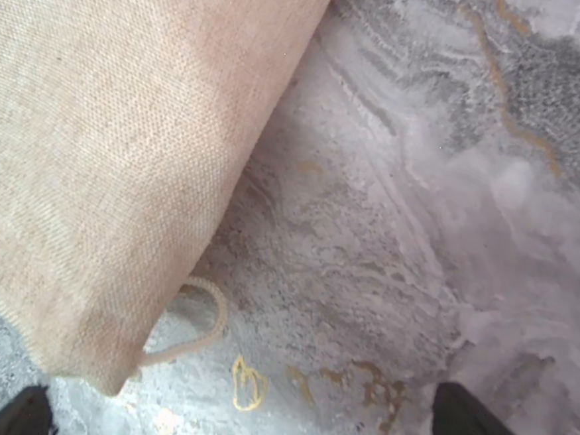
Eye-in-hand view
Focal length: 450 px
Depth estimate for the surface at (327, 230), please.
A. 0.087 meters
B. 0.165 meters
B. 0.165 meters
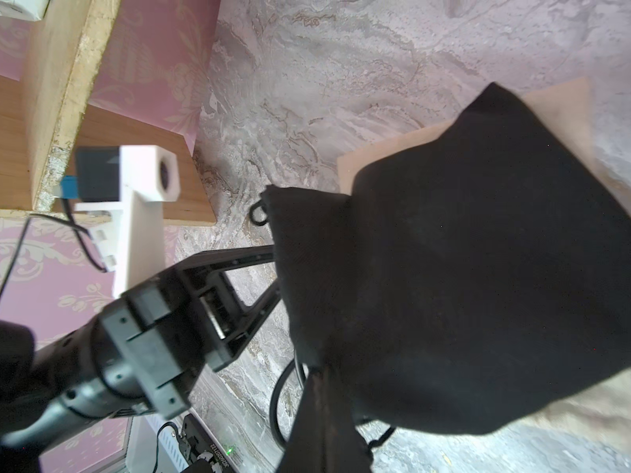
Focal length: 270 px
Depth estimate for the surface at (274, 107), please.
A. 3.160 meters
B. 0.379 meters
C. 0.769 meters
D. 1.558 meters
B. 0.379 meters
